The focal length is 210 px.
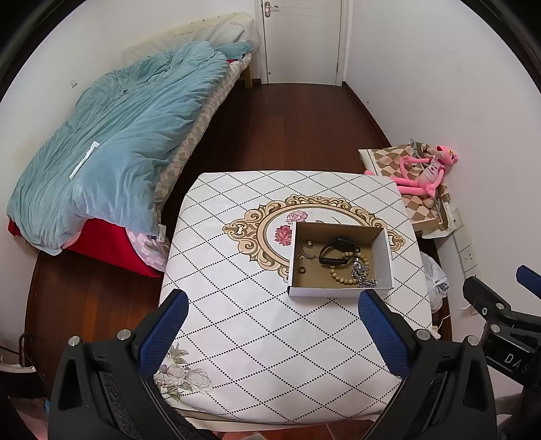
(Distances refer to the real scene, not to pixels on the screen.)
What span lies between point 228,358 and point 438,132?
1.147m

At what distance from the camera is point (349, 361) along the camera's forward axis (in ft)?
0.970

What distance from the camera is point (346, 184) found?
50.2cm

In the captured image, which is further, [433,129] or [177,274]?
[433,129]

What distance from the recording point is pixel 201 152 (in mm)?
1301

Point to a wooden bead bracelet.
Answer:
[342,273]

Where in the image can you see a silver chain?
(363, 276)

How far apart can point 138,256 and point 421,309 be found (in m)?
0.755

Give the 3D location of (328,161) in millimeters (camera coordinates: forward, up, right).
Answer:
(1203, 422, 352)

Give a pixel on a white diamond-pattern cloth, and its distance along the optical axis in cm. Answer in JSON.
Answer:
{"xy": [243, 305], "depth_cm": 36.2}

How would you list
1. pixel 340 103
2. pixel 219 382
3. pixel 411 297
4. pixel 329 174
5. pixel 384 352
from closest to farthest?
pixel 384 352, pixel 219 382, pixel 411 297, pixel 329 174, pixel 340 103

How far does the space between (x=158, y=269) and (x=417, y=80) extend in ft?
4.834

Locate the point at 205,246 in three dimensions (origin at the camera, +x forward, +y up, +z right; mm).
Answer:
(428, -36, -143)

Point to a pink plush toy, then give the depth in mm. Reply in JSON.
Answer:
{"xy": [426, 169], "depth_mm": 697}

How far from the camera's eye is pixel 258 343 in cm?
32.4

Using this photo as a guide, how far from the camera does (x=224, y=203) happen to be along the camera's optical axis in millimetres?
486

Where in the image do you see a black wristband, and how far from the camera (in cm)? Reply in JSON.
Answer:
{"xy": [333, 255], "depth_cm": 40.3}

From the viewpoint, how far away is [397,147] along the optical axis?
0.858 m

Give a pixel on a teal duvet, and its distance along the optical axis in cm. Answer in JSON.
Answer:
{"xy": [118, 142], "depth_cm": 41.2}

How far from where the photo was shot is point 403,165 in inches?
31.74

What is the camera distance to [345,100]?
1702 mm

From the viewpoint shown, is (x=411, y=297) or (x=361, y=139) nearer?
(x=411, y=297)

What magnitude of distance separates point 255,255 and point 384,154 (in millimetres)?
848
